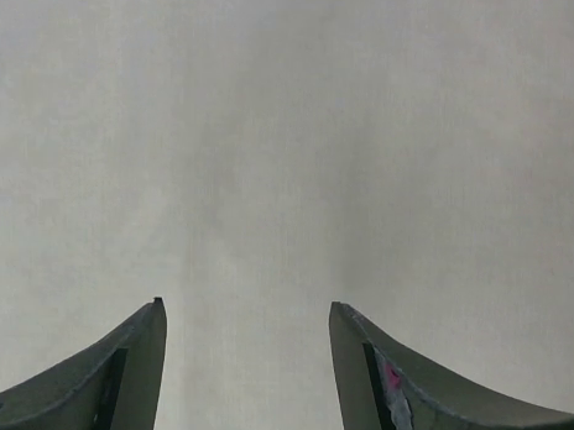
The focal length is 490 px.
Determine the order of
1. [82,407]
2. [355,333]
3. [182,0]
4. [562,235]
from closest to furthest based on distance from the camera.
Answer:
[82,407] → [355,333] → [562,235] → [182,0]

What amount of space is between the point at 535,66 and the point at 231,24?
168 millimetres

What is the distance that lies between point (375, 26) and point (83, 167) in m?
0.192

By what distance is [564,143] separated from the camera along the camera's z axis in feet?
0.880

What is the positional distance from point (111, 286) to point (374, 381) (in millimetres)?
236

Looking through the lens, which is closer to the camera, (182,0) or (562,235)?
(562,235)

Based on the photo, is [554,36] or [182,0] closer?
[554,36]

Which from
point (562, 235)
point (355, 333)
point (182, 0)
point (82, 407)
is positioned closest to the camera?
point (82, 407)

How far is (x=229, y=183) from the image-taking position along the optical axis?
0.287m

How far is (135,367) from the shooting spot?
105 mm

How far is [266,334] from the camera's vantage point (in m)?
0.285

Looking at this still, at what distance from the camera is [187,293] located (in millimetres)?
290

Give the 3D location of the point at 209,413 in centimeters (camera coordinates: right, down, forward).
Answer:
(-4.8, 12.3, 28.9)

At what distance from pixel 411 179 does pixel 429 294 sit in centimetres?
6.5

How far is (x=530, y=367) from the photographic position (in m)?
0.270

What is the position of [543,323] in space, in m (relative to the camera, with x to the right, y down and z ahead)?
(0.140, 0.059, 0.269)

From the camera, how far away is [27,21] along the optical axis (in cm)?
30.0

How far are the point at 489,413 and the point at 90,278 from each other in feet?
0.903

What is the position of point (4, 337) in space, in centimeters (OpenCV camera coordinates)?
(-18.8, 8.2, 30.3)

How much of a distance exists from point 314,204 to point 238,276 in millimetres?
62

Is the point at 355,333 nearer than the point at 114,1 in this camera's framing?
Yes

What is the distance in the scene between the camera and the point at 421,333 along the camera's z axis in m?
0.276

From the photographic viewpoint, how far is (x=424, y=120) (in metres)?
0.276
